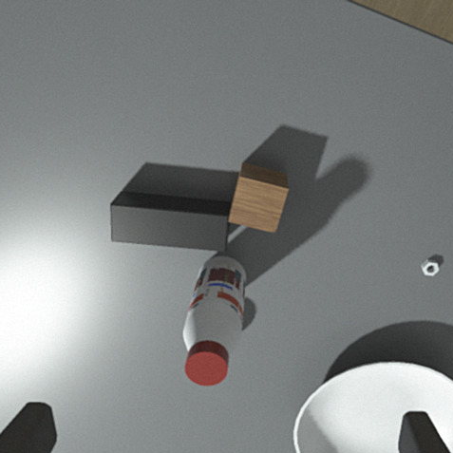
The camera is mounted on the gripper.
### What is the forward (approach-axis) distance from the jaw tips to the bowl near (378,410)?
11.4 inches

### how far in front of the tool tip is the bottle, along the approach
7.6 inches

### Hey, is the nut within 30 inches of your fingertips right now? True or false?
true

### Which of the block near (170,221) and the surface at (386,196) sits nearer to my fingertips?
the block near (170,221)

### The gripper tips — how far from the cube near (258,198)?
9.8 inches

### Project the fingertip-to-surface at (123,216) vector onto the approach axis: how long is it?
10.0 inches

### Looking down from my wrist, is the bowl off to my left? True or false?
false

